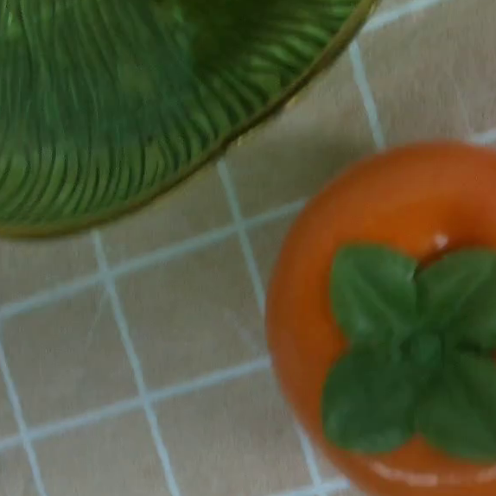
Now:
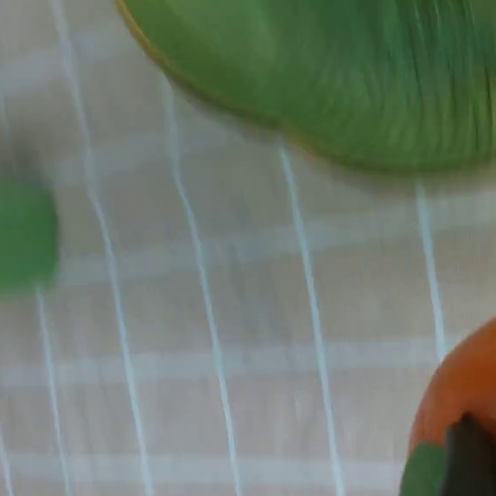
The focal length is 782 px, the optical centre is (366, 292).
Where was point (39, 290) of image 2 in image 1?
out of view
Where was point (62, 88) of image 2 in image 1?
out of view
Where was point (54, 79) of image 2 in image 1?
out of view
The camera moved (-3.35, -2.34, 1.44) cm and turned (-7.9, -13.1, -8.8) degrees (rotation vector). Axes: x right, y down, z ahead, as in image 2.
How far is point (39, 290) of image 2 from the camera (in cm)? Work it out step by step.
Same point in image 1: out of view, so can't triangulate
Depth by eye ≈ 35.1 cm
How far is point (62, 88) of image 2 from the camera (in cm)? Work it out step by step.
Same point in image 1: out of view, so can't triangulate
Depth by eye ≈ 31.8 cm
